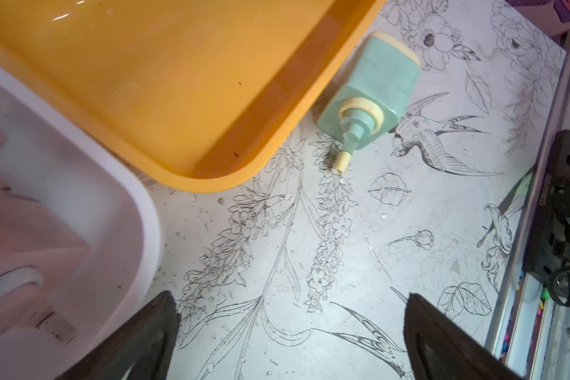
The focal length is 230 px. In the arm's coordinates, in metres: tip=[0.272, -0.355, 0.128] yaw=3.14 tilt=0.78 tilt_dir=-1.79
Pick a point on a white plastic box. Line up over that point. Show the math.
White plastic box: at (57, 168)
Going straight down, the gripper lands at: (263, 275)
Offset right in the picture: about -0.167 m
Offset up in the picture: about 0.079 m
Picture right, in the arm's axes = (cos(yaw), sin(yaw)) = (cos(3.14), sin(3.14)) = (-1.000, 0.002)
Picture up, in the arm's axes = (-sin(yaw), cos(yaw)) = (-0.002, -1.000)
Move = offset right * picture right + offset up * picture up = -0.167 * (-1.000, 0.002) + 0.079 * (-0.002, -1.000) = (0.167, -0.079) m
Target = tip + move = (0.272, -0.355) + (0.167, -0.079) = (0.439, -0.434) m
Distance to move = sqrt(0.167^2 + (-0.079)^2) = 0.185 m
Lined up before moving (within 0.02 m)? 0.185 >= 0.02, so no
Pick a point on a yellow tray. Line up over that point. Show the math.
Yellow tray: at (185, 65)
Going straight down, the gripper lands at: (263, 275)
Offset right in the picture: about -0.081 m
Offset up in the picture: about 0.179 m
Picture right, in the arm's axes = (cos(yaw), sin(yaw)) = (cos(3.14), sin(3.14)) = (-1.000, 0.002)
Picture up, in the arm's axes = (-sin(yaw), cos(yaw)) = (-0.002, -1.000)
Move = offset right * picture right + offset up * picture up = -0.081 * (-1.000, 0.002) + 0.179 * (-0.002, -1.000) = (0.081, -0.179) m
Target = tip + move = (0.272, -0.355) + (0.081, -0.179) = (0.353, -0.534) m
Distance to move = sqrt(0.081^2 + (-0.179)^2) = 0.196 m
Lined up before moving (within 0.02 m)? 0.196 >= 0.02, so no
